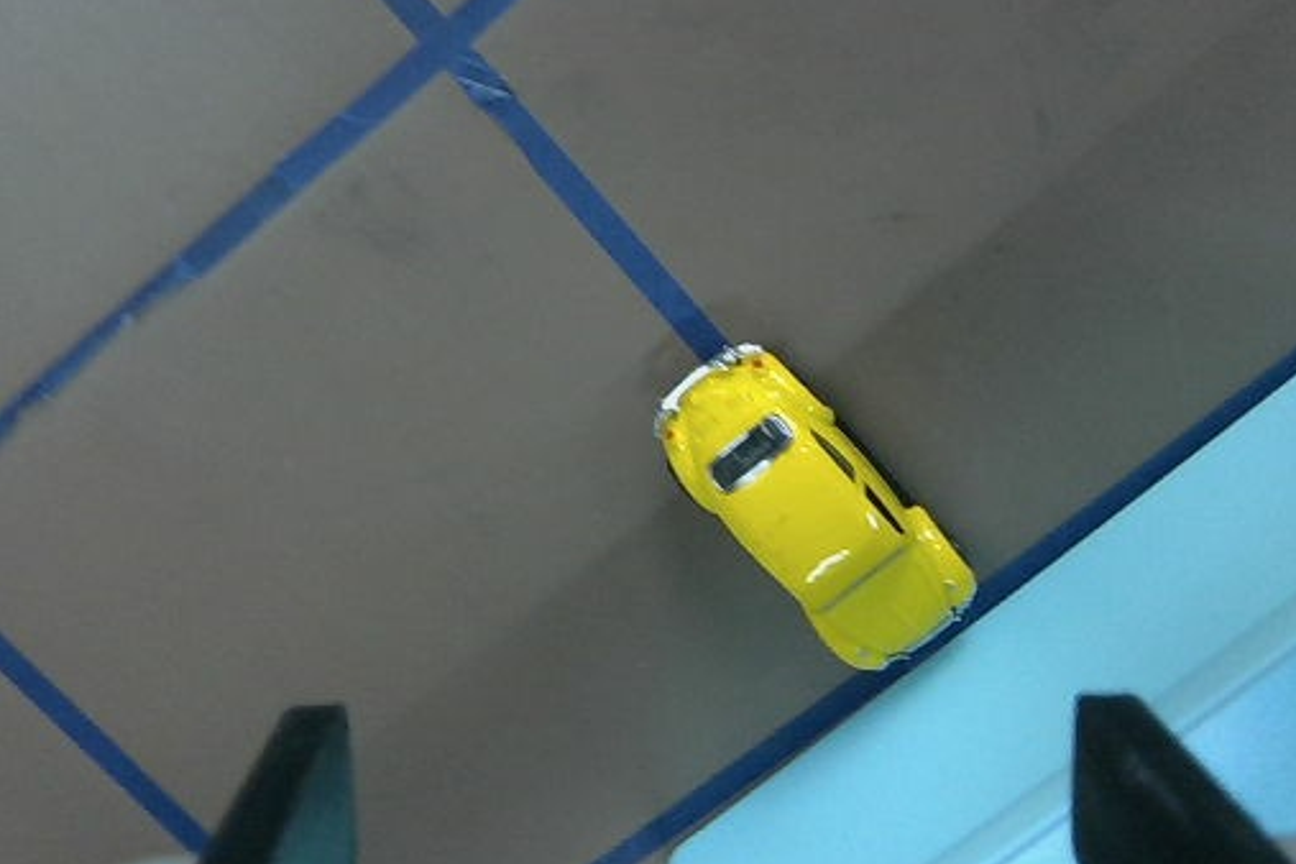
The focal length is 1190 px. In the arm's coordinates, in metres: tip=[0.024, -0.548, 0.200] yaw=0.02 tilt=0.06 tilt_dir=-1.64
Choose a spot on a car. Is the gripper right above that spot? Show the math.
Car: pixel (755, 446)
Going straight down, the gripper lands at: (659, 377)
Gap right in the picture ~ 0.026 m
Gap up in the picture ~ -0.014 m
Picture right, in the arm's axes = (cos(yaw), sin(yaw)) = (cos(0.02), sin(0.02)) = (1.000, 0.020)
Picture up, in the arm's axes = (-sin(yaw), cos(yaw)) = (-0.020, 1.000)
Move = gap right * picture right + gap up * picture up = 0.026 * (1.000, 0.020) + (-0.014) * (-0.020, 1.000) = (0.026, -0.013) m
Goal = tip + move = (0.024, -0.548) + (0.026, -0.013) = (0.050, -0.561) m
Distance to move = sqrt(0.026**2 + (-0.013)**2) = 0.029 m
Lined up (within 0.02 m)? 0.029 >= 0.02, so no
